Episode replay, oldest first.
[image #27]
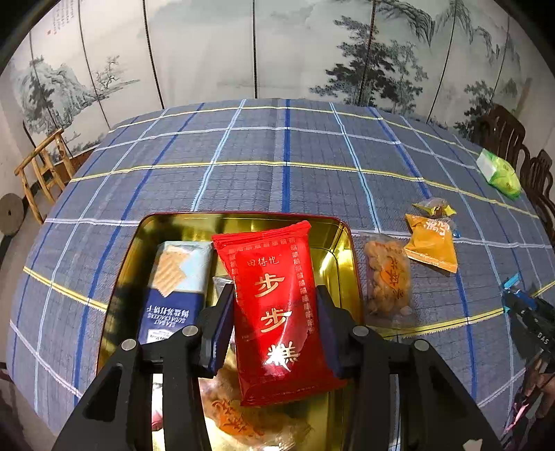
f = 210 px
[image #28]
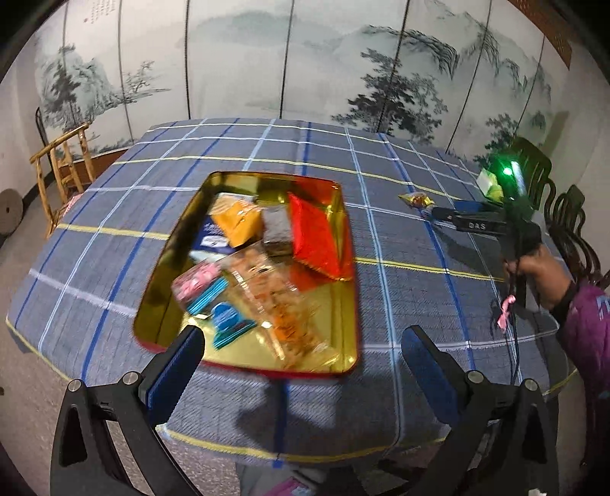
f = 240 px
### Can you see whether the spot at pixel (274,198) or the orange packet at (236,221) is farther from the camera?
spot at pixel (274,198)

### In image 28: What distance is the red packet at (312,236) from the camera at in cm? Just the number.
24.9

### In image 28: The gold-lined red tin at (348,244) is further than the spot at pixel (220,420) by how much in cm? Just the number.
7.4

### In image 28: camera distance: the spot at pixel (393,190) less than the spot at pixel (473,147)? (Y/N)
Y.

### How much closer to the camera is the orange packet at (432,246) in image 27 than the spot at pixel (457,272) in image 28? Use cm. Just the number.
10.6

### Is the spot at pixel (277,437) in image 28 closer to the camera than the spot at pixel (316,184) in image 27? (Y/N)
Y.

